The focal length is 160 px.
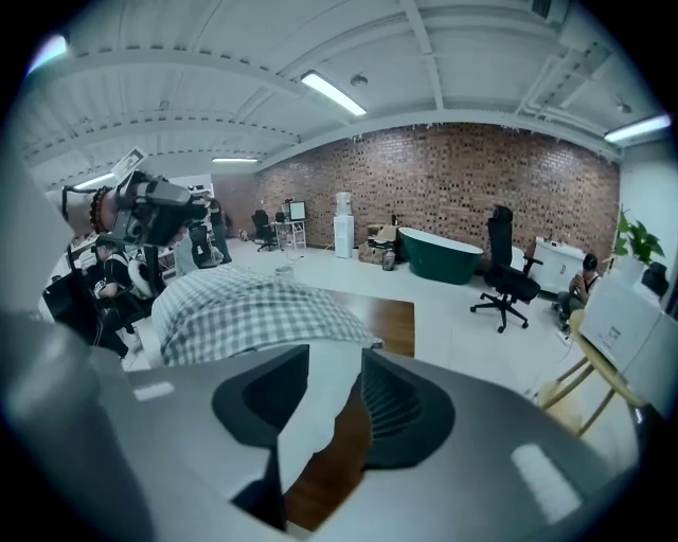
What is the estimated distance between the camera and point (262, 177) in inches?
169.92

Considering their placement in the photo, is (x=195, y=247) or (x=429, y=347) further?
(x=195, y=247)

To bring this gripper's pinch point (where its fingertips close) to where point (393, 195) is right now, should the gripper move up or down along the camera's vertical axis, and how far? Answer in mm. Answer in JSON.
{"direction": "up", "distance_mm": 1361}

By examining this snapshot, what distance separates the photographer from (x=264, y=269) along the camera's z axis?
9.676 feet

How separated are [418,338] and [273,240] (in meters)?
4.160

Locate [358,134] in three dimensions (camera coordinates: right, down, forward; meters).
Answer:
(0.409, -2.580, 2.598)

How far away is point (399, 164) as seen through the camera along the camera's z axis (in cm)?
244.1

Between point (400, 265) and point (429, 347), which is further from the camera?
point (400, 265)

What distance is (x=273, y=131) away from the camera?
2726mm

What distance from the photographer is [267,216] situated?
162.59 inches

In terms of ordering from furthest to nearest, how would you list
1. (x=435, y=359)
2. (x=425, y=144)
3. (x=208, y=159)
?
(x=208, y=159) → (x=425, y=144) → (x=435, y=359)

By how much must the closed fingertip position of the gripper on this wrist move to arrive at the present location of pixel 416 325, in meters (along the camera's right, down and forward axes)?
(0.777, 0.517, 1.314)

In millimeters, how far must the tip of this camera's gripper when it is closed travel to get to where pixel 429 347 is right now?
1454

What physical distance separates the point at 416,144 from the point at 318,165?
2.118m

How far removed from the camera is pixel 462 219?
7.217 ft

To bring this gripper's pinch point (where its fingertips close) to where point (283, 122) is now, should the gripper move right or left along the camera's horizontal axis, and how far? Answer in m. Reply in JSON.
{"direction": "left", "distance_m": 1.073}

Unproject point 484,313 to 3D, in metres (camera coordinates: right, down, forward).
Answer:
(1.661, 0.530, 1.399)

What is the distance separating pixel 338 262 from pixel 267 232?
7.364ft

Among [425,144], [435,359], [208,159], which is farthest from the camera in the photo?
[208,159]

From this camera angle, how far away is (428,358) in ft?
3.495

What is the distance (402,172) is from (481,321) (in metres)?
2.559

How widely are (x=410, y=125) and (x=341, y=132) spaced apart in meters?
1.372

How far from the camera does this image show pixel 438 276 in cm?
216.2

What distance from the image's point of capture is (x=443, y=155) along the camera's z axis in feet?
6.597

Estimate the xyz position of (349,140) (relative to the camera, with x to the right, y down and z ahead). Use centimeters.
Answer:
(23.0, -255.7, 273.6)

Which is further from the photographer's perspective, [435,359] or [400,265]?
[400,265]

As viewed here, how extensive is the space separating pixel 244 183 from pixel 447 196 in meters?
6.102
